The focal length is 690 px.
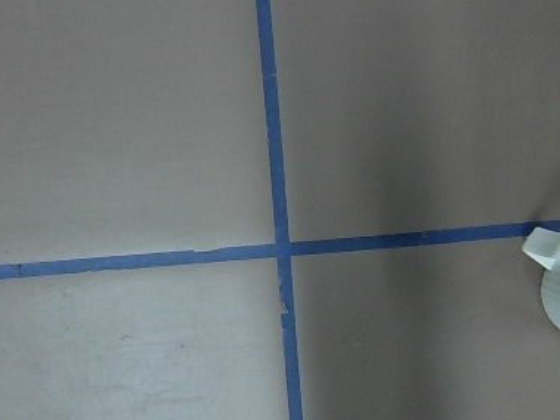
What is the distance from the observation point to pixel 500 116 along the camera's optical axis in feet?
1.571

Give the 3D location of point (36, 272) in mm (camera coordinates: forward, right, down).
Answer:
(482, -171, 44)

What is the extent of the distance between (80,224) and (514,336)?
1.047 feet

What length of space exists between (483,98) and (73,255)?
11.94 inches

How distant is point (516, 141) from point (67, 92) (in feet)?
1.010

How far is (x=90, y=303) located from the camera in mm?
485

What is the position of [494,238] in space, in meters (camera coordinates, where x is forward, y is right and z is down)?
(0.487, 0.151, 0.020)

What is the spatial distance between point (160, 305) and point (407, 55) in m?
0.241

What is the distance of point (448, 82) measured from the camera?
47.6cm

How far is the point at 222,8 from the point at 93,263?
0.195m

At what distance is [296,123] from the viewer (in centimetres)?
47.8

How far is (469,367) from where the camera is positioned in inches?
19.50

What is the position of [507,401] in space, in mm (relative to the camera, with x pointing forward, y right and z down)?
(498, 167, 140)

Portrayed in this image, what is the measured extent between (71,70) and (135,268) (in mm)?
140

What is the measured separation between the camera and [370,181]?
48.2 cm

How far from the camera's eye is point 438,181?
0.483 m

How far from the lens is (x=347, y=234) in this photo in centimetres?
48.5

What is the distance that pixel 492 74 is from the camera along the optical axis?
18.74 inches
